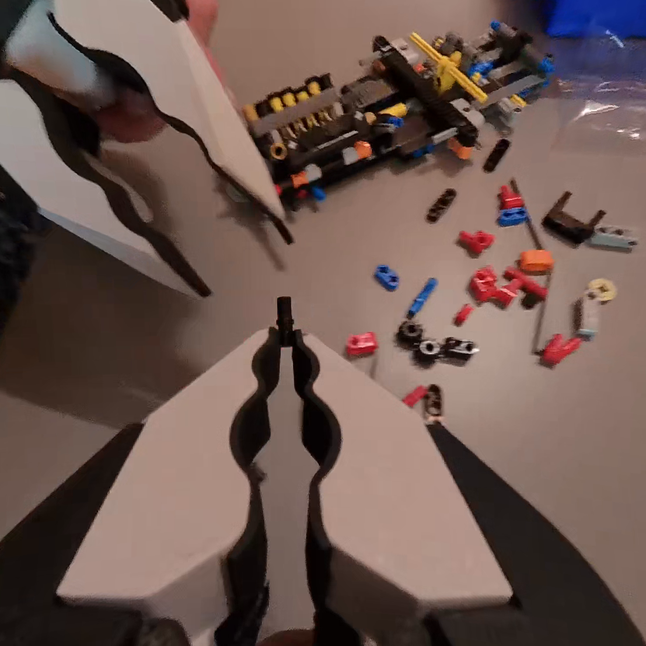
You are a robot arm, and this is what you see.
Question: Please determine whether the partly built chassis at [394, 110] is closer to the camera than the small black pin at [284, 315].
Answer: No

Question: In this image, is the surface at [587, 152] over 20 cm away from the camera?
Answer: Yes

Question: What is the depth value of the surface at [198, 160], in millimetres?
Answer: The depth is 302 mm.

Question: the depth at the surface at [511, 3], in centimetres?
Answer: Estimated at 37.0 cm.

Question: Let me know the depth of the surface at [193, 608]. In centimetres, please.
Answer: It's roughly 6.1 cm from the lens.

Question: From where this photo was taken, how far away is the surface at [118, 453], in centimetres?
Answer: The camera is 8.2 cm from the surface at [118, 453].

